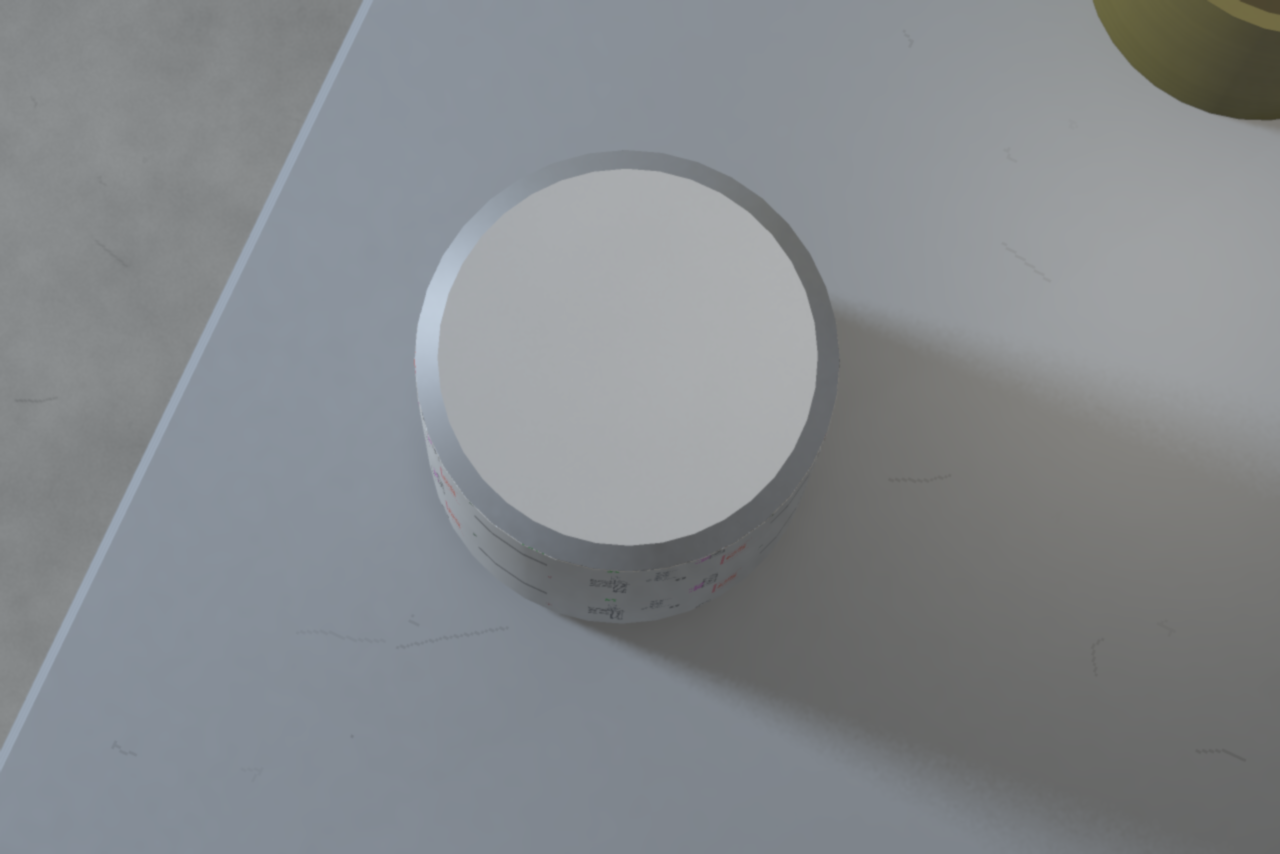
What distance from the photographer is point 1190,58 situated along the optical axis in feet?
3.524

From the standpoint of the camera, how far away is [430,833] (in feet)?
3.582

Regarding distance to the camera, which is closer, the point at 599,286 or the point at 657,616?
the point at 599,286

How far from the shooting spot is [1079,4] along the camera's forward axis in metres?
1.113

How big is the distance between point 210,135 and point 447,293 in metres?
1.014

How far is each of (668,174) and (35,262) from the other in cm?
101.8

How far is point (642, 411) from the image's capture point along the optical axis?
0.991 m

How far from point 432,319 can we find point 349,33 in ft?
0.435

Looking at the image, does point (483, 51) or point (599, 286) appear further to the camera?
point (483, 51)

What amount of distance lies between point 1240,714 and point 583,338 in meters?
0.177

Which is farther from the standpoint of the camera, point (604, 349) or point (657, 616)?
point (657, 616)

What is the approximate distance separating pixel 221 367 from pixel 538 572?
0.337 ft

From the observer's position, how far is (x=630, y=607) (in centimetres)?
106.0

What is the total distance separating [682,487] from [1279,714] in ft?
0.537

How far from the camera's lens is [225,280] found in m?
1.991

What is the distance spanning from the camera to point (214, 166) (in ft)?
6.549

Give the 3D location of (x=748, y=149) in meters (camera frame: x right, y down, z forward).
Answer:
(0.021, -0.054, 1.109)

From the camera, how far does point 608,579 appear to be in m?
1.009

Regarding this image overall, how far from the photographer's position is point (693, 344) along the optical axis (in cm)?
99.3

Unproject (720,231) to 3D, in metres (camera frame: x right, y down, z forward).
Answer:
(0.014, -0.034, 0.995)

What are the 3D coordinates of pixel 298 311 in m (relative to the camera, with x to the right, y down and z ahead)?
(-0.066, -0.022, 1.104)
